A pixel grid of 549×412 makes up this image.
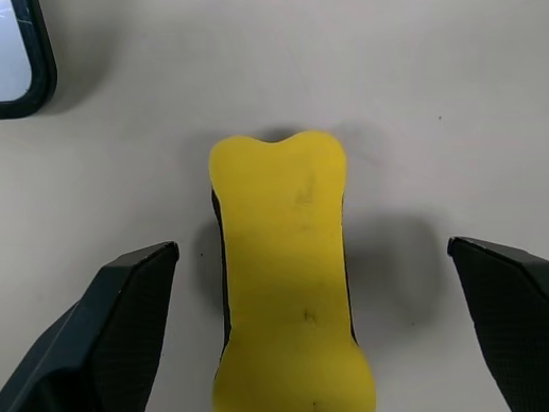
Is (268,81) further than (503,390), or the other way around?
(268,81)

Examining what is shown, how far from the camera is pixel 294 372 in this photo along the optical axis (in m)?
0.092

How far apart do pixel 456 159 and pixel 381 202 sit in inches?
1.00

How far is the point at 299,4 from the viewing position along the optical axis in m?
0.116

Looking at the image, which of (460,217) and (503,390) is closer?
(503,390)

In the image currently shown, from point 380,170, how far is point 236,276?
2.07 inches

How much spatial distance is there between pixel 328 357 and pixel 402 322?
0.032m

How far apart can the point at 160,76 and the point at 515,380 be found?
10.8cm

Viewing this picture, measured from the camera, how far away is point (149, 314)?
0.081 m

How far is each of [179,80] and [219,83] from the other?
0.011 meters

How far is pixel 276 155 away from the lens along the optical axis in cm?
9.9

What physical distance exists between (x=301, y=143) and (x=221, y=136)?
27 mm

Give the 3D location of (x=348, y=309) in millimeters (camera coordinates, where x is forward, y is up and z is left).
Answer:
(96, -24, -17)

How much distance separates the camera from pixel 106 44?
11.0cm

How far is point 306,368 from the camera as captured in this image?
92 millimetres

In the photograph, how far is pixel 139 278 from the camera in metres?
0.077

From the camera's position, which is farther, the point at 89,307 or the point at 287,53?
the point at 287,53

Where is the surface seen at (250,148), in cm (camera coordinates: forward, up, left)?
(9.9, 1.4, 0.6)

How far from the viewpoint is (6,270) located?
0.113 metres

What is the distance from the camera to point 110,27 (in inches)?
4.32

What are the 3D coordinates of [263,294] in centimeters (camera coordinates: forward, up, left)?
(9.5, -2.0, 0.2)
